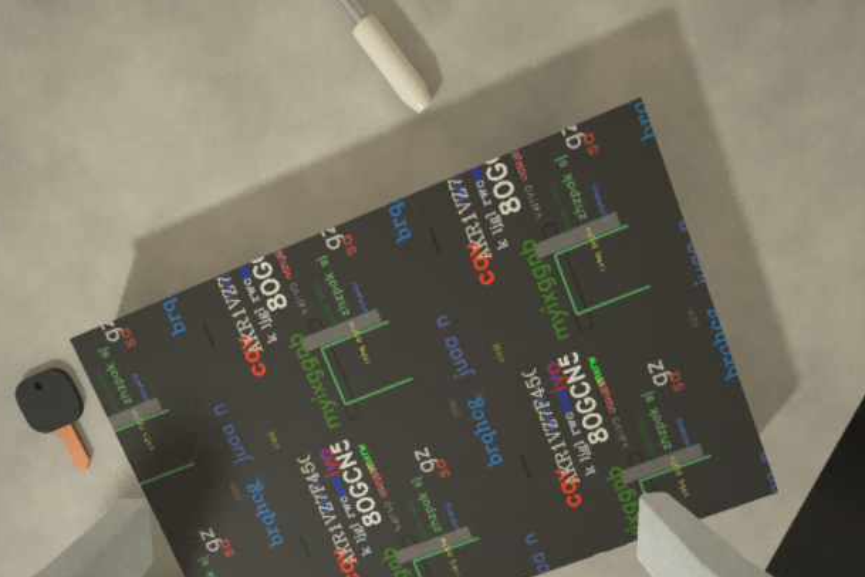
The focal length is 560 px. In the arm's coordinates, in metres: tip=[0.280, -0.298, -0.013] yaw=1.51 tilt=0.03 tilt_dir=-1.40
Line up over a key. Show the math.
Key: pixel (54, 410)
Spot straight below the gripper: (398, 409)
Gap right in the picture: about -0.148 m
Gap up in the picture: about -0.008 m
Picture right, in the arm's axes = (cos(yaw), sin(yaw)) = (cos(1.51), sin(1.51)) = (0.061, 0.998)
Picture up, in the arm's axes = (-sin(yaw), cos(yaw)) = (-0.998, 0.061)
Move = gap right * picture right + gap up * picture up = -0.148 * (0.061, 0.998) + (-0.008) * (-0.998, 0.061) = (-0.001, -0.148) m
Goal = tip + move = (0.280, -0.298) + (-0.001, -0.148) = (0.279, -0.446) m
Distance to move = sqrt((-0.001)^2 + (-0.148)^2) = 0.148 m
Lined up before the move (within 0.02 m)? 0.148 >= 0.02, so no
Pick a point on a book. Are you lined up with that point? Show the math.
Book: pixel (432, 397)
Spot straight below the gripper: (398, 409)
Gap right in the picture: about 0.013 m
Gap up in the picture: about 0.005 m
Picture right, in the arm's axes = (cos(yaw), sin(yaw)) = (cos(1.51), sin(1.51)) = (0.061, 0.998)
Picture up, in the arm's axes = (-sin(yaw), cos(yaw)) = (-0.998, 0.061)
Move = gap right * picture right + gap up * picture up = 0.013 * (0.061, 0.998) + 0.005 * (-0.998, 0.061) = (-0.004, 0.013) m
Goal = tip + move = (0.280, -0.298) + (-0.004, 0.013) = (0.276, -0.285) m
Distance to move = sqrt((-0.004)^2 + 0.013^2) = 0.014 m
Lined up (within 0.02 m)? 0.014 < 0.02, so yes
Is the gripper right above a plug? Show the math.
Plug: pixel (385, 54)
Spot straight below the gripper: (398, 409)
Gap right in the picture: about -0.004 m
Gap up in the picture: about 0.130 m
Picture right, in the arm's axes = (cos(yaw), sin(yaw)) = (cos(1.51), sin(1.51)) = (0.061, 0.998)
Picture up, in the arm's axes = (-sin(yaw), cos(yaw)) = (-0.998, 0.061)
Move = gap right * picture right + gap up * picture up = -0.004 * (0.061, 0.998) + 0.130 * (-0.998, 0.061) = (-0.130, 0.004) m
Goal = tip + move = (0.280, -0.298) + (-0.130, 0.004) = (0.150, -0.294) m
Distance to move = sqrt((-0.130)^2 + 0.004^2) = 0.130 m
Lined up (within 0.02 m)? 0.130 >= 0.02, so no
